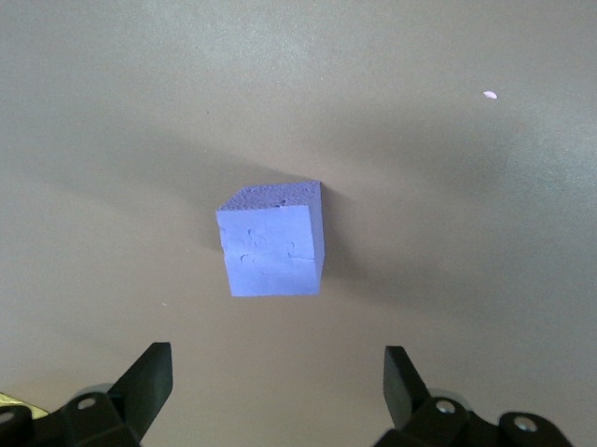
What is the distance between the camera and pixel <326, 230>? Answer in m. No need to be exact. Around 0.28m.
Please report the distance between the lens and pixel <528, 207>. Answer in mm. Around 253mm.
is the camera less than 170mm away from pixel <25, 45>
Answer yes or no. No.
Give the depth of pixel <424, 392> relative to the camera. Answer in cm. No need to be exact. Around 12cm.
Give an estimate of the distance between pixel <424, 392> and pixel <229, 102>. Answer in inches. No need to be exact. Around 9in.
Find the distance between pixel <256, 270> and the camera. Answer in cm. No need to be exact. Around 23cm.
